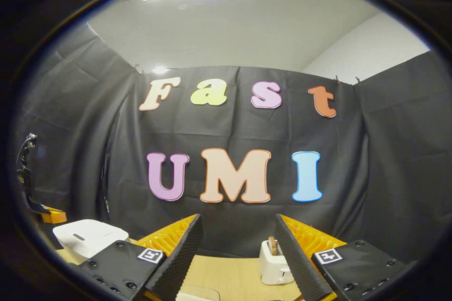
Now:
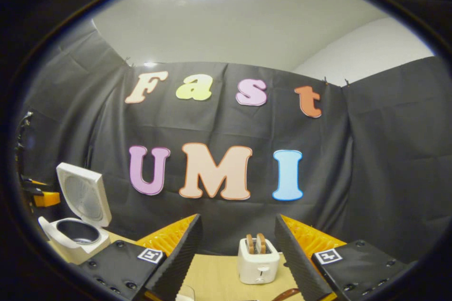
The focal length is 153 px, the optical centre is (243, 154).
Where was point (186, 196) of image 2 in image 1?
[206, 201]
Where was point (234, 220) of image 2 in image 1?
[255, 222]
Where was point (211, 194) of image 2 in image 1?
[231, 198]
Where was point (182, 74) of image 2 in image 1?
[195, 79]
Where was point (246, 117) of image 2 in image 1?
[263, 120]
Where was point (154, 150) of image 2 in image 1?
[172, 157]
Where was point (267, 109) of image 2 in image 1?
[283, 111]
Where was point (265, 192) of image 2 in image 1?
[285, 194]
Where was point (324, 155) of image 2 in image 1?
[341, 155]
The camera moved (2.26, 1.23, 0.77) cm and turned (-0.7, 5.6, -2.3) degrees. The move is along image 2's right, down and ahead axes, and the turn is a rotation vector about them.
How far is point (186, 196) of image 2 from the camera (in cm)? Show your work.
In image 1: (206, 201)
Lens distortion: too large to triangulate
Depth ≈ 72.1 cm
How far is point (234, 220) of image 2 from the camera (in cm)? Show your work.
In image 1: (255, 222)
Lens distortion: too large to triangulate
Depth ≈ 75.8 cm
